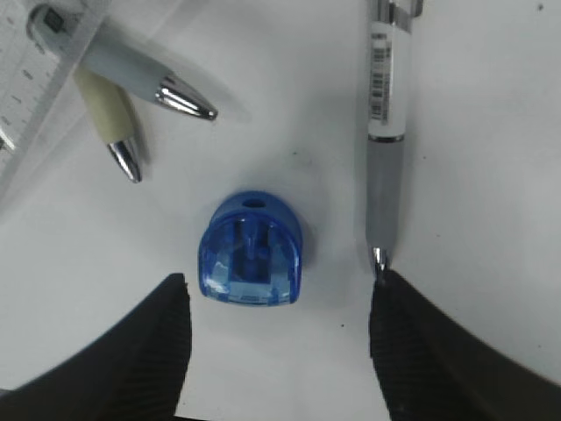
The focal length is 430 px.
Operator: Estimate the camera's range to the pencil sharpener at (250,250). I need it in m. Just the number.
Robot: 0.15
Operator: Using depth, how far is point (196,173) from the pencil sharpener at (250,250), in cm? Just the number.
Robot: 3
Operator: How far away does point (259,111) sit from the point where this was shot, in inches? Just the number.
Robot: 6
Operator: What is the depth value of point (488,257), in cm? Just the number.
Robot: 16
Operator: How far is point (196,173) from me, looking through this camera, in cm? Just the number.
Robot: 16
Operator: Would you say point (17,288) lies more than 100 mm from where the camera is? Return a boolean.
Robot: true
